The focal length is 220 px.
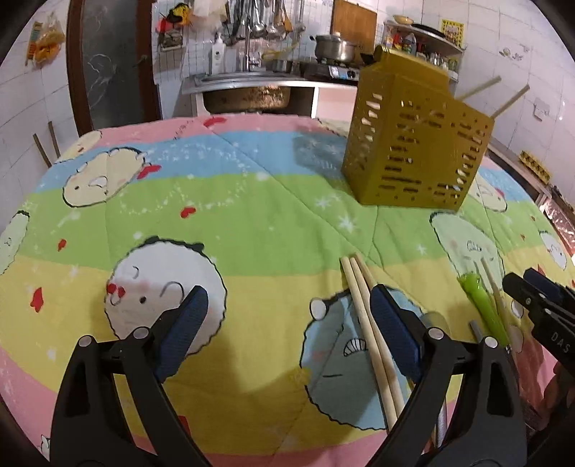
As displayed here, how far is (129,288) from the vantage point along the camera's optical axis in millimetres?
125

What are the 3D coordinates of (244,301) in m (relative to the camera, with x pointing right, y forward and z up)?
(-0.027, 0.133, -0.046)

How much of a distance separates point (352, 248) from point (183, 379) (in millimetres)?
149

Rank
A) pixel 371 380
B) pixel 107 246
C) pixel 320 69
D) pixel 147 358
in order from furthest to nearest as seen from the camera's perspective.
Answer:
pixel 320 69, pixel 107 246, pixel 371 380, pixel 147 358

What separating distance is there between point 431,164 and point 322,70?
3.699ft

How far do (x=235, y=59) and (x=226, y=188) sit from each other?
4.519ft

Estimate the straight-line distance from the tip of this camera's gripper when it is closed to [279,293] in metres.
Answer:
0.012

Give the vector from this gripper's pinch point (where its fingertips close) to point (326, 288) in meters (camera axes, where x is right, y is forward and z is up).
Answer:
(0.026, 0.013, -0.005)

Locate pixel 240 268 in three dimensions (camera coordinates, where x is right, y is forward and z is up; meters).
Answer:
(-0.032, 0.150, -0.027)

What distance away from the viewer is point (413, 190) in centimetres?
20.3

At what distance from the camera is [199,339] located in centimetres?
11.1

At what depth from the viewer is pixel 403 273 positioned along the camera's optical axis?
0.153 metres

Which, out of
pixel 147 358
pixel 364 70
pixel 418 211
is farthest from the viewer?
pixel 418 211

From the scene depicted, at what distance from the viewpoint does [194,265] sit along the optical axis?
0.482 feet

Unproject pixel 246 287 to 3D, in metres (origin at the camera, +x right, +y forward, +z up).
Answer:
(-0.027, 0.140, -0.038)

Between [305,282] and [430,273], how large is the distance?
106 millimetres

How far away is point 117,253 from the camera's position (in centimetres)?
14.3

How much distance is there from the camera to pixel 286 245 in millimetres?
166

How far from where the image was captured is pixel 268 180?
0.221 metres

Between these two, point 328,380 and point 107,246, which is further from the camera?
point 107,246

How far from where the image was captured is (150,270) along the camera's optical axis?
0.138m

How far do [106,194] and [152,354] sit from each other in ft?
0.726

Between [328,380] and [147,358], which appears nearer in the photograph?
[147,358]

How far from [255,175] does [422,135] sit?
17.1cm

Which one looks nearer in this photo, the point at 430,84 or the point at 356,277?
the point at 356,277

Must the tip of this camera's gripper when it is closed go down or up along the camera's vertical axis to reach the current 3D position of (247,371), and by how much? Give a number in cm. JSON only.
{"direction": "down", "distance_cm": 4.3}

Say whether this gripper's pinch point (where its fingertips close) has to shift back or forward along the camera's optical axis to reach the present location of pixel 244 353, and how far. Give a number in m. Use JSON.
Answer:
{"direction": "back", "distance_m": 0.021}
